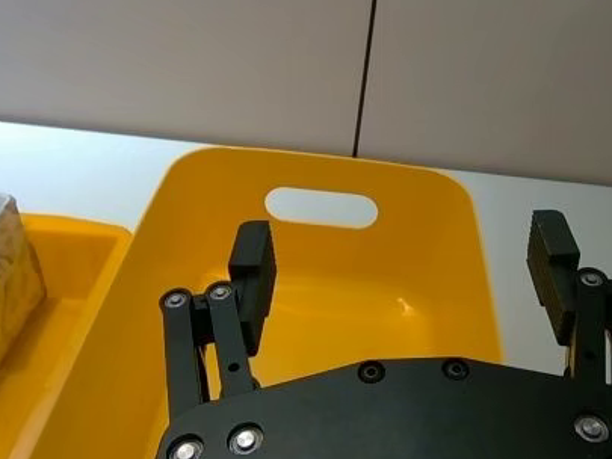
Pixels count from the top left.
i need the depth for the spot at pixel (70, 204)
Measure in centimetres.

54.4 centimetres.

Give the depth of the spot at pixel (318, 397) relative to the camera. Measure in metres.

0.123 metres.

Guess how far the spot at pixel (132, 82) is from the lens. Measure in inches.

22.9 inches.

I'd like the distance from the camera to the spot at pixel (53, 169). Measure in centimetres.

57.3 centimetres.

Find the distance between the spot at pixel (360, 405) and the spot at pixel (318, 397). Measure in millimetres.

9 millimetres.

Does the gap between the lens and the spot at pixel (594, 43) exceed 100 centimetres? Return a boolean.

False

